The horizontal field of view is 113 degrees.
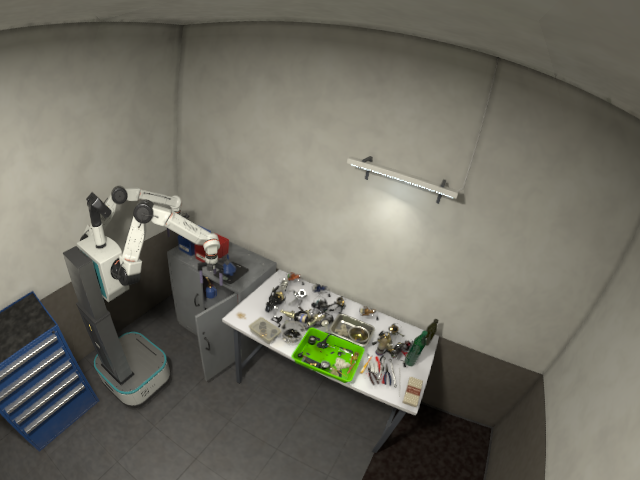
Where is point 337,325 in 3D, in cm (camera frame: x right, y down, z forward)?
(11.2, 55.0, 203.2)

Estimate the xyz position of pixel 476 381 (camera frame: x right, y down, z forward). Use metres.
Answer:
(1.171, 1.058, 2.071)

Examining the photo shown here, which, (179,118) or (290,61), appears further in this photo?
(179,118)

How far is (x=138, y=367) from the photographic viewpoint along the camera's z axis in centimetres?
196.5

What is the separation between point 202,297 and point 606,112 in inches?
113.11

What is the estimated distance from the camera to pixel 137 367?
1.962 meters

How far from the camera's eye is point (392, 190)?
183.2 cm

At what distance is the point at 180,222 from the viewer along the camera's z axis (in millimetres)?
1522

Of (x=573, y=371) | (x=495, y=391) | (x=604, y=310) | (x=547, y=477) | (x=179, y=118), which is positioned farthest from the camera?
(x=179, y=118)

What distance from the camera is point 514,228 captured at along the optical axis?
157.8 cm

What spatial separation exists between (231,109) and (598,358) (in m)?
2.788

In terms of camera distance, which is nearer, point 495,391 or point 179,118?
point 495,391

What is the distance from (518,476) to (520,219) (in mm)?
1605

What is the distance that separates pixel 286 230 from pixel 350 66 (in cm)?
119.7

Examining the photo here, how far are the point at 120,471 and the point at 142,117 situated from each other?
98.53 inches

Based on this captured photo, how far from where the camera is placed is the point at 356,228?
2041 mm

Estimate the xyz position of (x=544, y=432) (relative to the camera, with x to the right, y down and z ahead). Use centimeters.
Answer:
(136.5, 117.0, 139.0)

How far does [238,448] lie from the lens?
185.0 centimetres

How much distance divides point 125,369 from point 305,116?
2.060 meters

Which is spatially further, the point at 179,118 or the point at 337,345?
the point at 179,118

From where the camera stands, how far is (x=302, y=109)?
187.0 cm

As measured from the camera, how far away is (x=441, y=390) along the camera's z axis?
2.251 meters

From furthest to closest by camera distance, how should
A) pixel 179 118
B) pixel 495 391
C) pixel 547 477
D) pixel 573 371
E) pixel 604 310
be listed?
1. pixel 179 118
2. pixel 495 391
3. pixel 573 371
4. pixel 604 310
5. pixel 547 477
